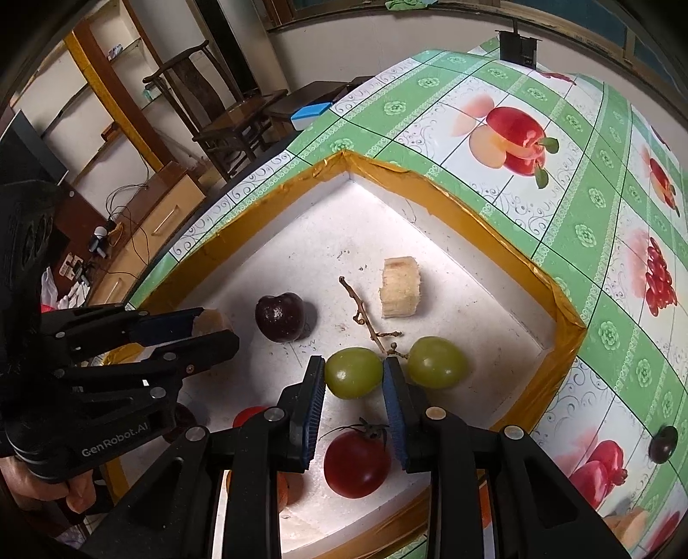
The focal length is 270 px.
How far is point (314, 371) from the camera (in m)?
0.106
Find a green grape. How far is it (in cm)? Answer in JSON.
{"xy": [353, 373], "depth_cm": 11.2}
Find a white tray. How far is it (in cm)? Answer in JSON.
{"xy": [533, 310], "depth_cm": 11.2}
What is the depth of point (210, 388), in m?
0.151
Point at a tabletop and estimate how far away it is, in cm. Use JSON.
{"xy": [559, 198], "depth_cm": 15.7}
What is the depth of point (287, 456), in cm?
6.6
